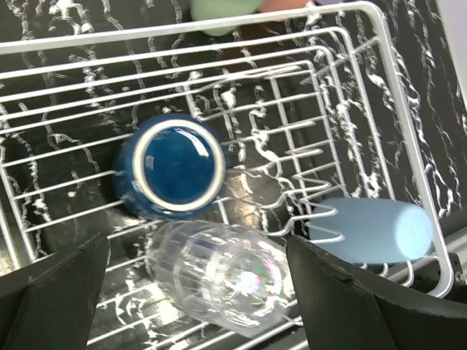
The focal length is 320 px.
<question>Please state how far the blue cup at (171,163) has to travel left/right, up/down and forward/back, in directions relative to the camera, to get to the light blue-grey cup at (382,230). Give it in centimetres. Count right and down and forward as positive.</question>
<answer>[+19.3, +5.6, +5.4]</answer>
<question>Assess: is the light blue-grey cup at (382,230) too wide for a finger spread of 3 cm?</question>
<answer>yes</answer>
